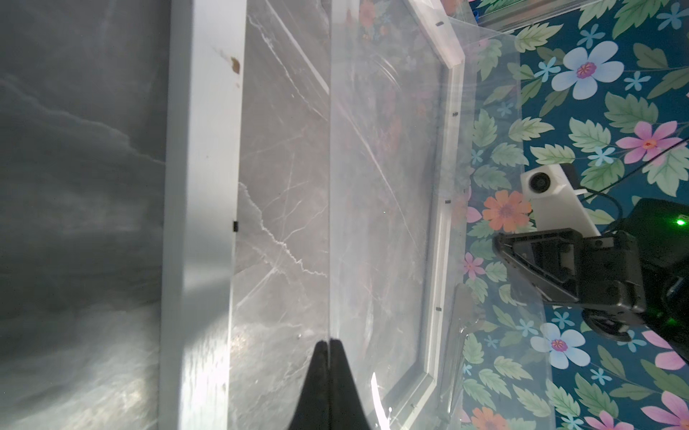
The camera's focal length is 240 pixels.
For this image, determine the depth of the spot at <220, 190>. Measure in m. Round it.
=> Maybe 0.09m.
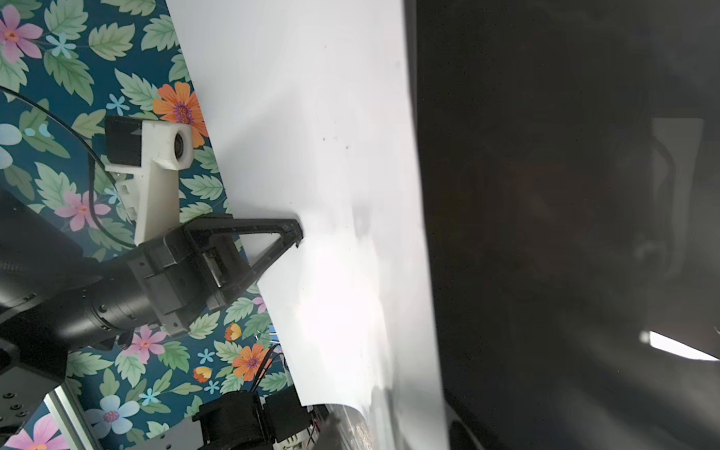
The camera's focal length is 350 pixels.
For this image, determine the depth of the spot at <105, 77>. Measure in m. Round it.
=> Maybe 0.62m.
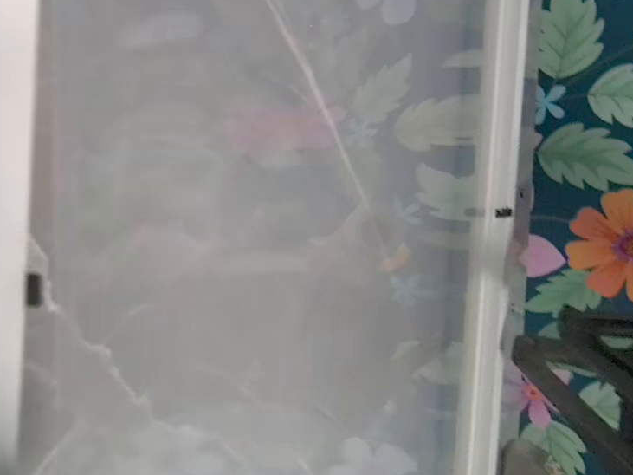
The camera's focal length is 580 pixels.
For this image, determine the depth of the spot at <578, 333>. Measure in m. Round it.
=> Maybe 0.33m.
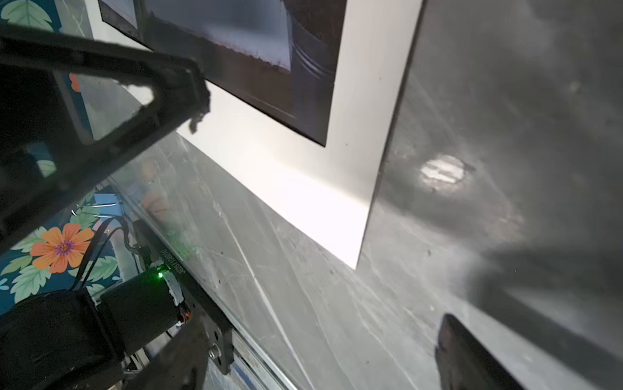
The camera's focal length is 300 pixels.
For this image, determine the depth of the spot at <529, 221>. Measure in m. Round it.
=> Maybe 0.08m.
